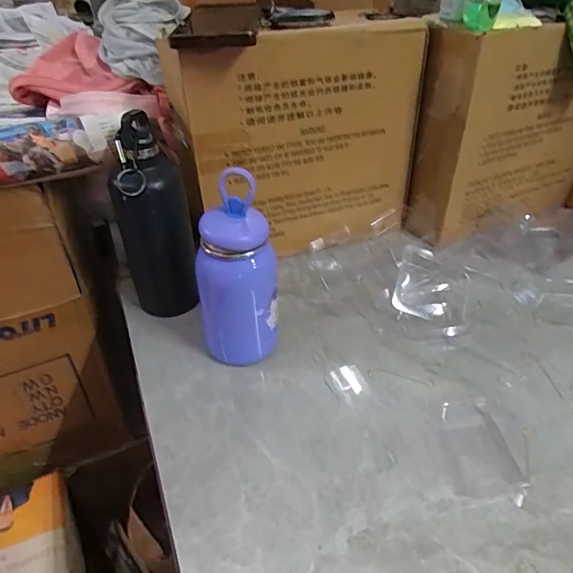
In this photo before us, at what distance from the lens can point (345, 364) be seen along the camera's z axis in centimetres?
45.8

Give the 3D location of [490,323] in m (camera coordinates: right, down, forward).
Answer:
(0.228, 0.041, 0.497)

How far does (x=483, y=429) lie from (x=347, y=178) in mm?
325

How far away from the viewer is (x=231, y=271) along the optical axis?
398 millimetres

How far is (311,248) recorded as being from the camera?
59.8cm

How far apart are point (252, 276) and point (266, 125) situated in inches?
7.41

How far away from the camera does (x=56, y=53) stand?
1.967 ft

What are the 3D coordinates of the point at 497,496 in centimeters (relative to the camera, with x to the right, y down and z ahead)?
(16.5, 16.2, 35.7)

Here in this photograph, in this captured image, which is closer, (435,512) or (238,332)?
(435,512)

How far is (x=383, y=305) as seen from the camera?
0.53 meters

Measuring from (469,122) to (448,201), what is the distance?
101 millimetres

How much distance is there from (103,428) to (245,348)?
400mm

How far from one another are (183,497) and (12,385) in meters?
0.37

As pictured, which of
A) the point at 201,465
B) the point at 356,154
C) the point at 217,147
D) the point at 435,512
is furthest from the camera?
the point at 356,154

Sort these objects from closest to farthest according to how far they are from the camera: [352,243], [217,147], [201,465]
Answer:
[201,465], [217,147], [352,243]

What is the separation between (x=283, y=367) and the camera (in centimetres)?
46.1

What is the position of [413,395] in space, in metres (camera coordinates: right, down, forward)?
(0.121, 0.102, 0.432)

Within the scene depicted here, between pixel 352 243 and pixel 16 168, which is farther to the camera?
pixel 352 243

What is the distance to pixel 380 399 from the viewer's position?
0.43 m

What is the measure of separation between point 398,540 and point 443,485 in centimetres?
6.0

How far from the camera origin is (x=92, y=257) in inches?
27.68

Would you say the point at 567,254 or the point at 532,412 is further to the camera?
the point at 567,254

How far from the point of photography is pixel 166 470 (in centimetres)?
38.9
